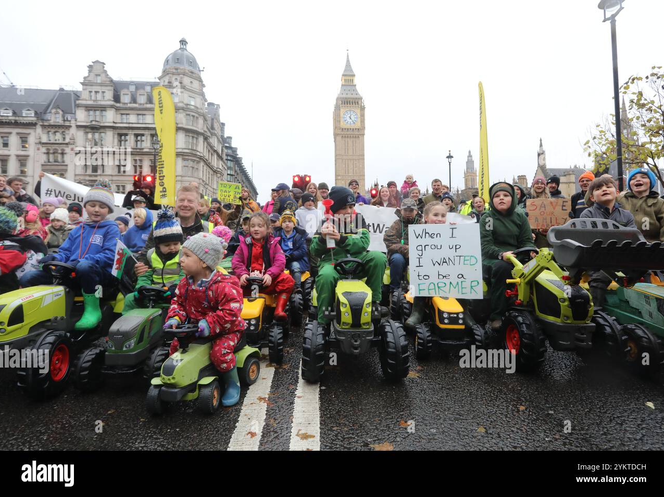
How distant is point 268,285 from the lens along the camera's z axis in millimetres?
4032

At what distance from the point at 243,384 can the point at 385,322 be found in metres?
1.45

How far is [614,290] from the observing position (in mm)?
3686

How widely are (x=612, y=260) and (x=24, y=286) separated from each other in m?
5.59

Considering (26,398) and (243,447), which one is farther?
(26,398)

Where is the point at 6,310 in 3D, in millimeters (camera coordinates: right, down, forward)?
(-2658, 505, 2763)

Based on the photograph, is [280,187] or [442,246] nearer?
[442,246]

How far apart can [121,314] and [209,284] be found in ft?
5.37

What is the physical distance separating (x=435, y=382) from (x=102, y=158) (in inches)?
2630

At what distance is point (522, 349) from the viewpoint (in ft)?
10.8

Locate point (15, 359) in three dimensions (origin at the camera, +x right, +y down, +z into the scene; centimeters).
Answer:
(-257, 91, 275)

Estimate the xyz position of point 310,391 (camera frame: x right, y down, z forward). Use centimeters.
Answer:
(-20, 129, 303)

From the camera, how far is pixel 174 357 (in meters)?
2.60

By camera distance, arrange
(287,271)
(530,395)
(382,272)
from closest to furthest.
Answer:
1. (530,395)
2. (382,272)
3. (287,271)

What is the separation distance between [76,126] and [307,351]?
67.4m

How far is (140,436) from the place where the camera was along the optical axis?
2.34 m

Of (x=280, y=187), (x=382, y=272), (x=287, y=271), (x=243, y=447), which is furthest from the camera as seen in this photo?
(x=280, y=187)

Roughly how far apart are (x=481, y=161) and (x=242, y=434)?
7.41 metres

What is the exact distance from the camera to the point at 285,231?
232 inches

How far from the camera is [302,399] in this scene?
113 inches

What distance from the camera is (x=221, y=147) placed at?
7671 cm

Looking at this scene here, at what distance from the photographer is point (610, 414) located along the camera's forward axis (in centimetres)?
258

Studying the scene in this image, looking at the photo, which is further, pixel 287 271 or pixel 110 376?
pixel 287 271
